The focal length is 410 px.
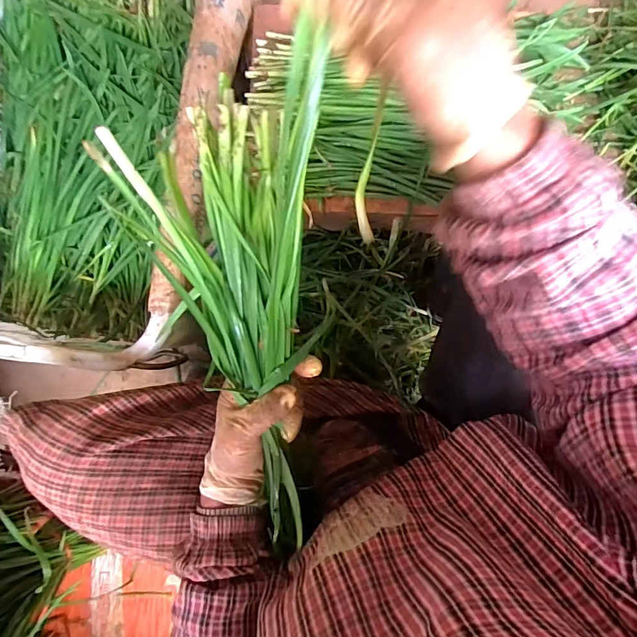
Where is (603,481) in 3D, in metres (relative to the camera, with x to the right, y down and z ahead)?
(0.178, 0.101, 0.257)

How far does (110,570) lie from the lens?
0.742 metres

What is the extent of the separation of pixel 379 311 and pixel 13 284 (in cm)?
57.4

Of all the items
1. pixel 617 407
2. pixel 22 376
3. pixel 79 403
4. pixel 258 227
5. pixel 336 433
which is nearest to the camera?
pixel 617 407

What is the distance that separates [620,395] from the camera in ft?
0.839

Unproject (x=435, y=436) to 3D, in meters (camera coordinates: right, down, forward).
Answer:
(0.126, 0.127, 0.444)

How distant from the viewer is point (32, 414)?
0.405 metres

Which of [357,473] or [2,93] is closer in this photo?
[357,473]

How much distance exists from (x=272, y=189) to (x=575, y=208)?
0.695ft

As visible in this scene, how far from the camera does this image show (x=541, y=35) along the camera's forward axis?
56.0cm

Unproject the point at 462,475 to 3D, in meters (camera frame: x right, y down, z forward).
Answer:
(0.122, 0.133, 0.350)

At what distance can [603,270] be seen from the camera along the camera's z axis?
239mm

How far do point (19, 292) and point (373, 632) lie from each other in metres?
0.665

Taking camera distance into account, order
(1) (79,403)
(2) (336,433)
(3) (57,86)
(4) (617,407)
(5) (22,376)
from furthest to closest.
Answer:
(5) (22,376) > (3) (57,86) > (2) (336,433) > (1) (79,403) > (4) (617,407)

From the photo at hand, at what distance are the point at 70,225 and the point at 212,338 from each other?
431mm

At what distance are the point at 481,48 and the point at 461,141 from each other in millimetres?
41

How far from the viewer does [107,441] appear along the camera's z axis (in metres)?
0.400

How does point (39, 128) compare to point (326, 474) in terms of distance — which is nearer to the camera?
point (326, 474)

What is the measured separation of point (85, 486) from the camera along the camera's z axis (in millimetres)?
384

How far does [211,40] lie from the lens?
518 mm

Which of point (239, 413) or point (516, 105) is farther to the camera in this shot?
point (239, 413)

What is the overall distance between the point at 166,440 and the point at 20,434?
0.131m

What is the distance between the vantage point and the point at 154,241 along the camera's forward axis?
354 millimetres
